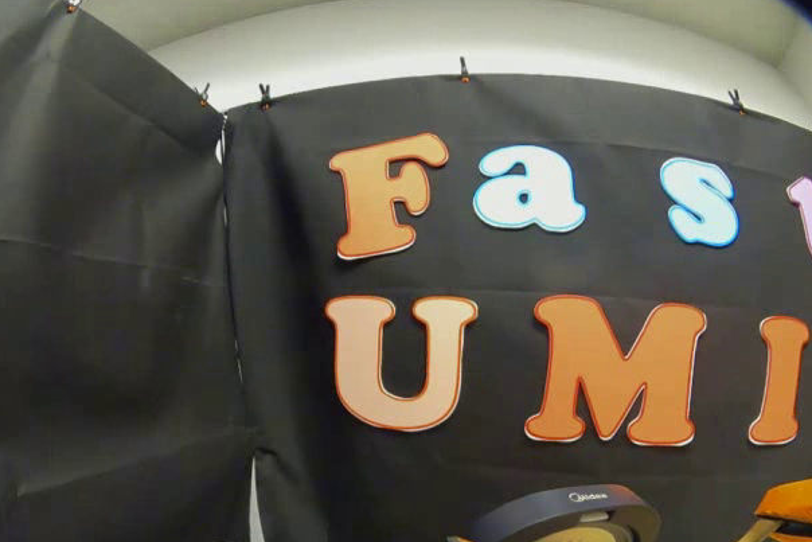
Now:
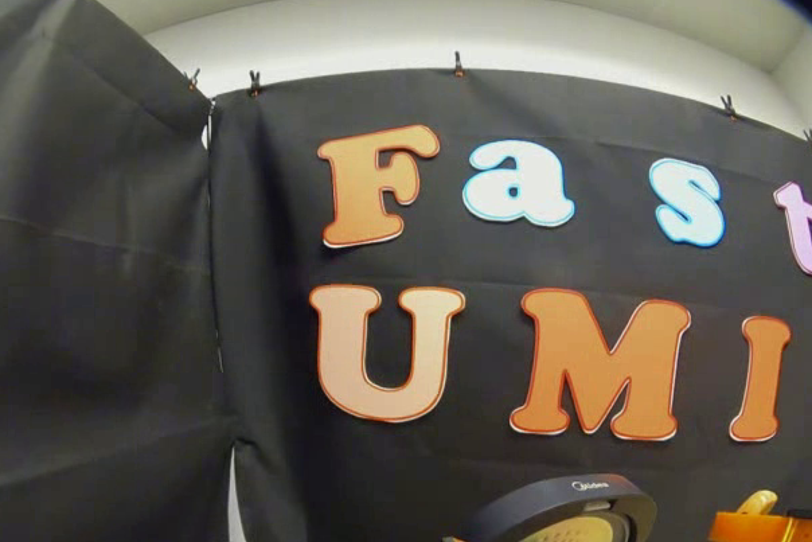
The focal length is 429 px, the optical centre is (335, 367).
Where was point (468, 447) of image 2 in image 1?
[484, 455]
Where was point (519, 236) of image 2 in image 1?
[531, 242]
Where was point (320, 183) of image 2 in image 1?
[333, 195]
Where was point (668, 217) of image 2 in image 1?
[681, 217]
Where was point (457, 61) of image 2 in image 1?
[463, 66]
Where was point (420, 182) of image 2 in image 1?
[430, 191]
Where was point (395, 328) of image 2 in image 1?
[410, 338]
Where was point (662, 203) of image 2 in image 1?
[674, 204]
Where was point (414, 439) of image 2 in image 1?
[431, 447]
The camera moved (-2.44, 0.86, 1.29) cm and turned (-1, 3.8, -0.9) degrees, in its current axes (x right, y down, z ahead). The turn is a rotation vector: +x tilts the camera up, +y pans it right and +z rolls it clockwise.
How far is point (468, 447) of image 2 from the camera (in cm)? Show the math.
Match in image 1: (484, 455)
Lens distortion: too large to triangulate
Estimated depth ≈ 82.1 cm
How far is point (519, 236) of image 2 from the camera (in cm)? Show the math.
Match in image 1: (531, 242)
Lens distortion: too large to triangulate
Estimated depth ≈ 76.0 cm
